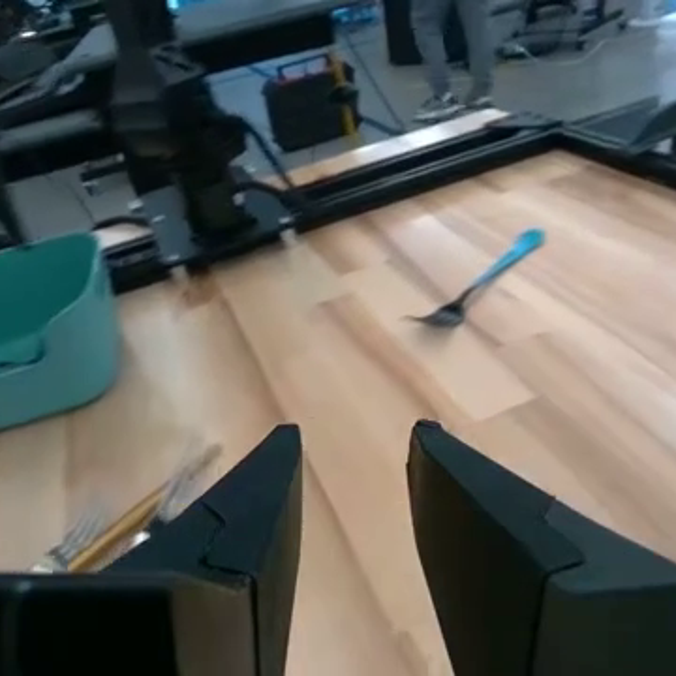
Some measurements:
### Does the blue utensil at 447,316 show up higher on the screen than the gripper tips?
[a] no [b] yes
[b]

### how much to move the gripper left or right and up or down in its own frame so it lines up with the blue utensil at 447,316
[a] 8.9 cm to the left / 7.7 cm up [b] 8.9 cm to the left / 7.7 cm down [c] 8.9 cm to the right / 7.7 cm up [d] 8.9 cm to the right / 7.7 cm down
[d]

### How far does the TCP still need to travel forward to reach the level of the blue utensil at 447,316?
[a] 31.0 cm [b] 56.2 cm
[a]

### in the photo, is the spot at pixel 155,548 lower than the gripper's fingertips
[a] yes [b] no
[a]

